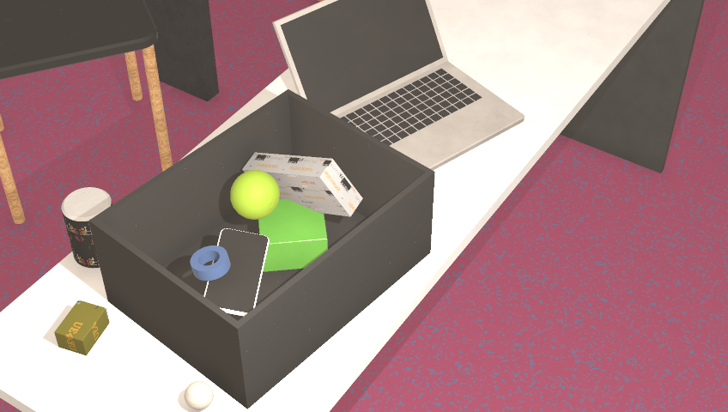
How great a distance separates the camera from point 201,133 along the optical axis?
9.899 ft

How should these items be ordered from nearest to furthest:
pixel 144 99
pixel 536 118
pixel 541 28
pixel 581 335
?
pixel 536 118 → pixel 541 28 → pixel 581 335 → pixel 144 99

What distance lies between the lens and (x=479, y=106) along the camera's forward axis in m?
2.009

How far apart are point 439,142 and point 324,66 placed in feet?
0.800

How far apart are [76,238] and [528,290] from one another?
4.033 ft

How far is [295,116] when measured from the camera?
1.799m

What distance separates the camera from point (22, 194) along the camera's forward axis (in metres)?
2.844

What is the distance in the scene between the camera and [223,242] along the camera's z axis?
5.460ft

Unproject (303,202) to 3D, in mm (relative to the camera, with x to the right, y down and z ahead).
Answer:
(-94, -6, 1735)

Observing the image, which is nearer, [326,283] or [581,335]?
[326,283]

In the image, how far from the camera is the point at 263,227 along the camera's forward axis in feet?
5.623

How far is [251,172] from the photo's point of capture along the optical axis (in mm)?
1695

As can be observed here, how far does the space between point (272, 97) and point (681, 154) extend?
1348 millimetres

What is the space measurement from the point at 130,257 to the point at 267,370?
0.244 meters

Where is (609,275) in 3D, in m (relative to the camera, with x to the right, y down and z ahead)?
(0.575, 0.164, 2.635)

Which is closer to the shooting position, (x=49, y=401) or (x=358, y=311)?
(x=49, y=401)

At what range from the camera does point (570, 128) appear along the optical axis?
2.977m
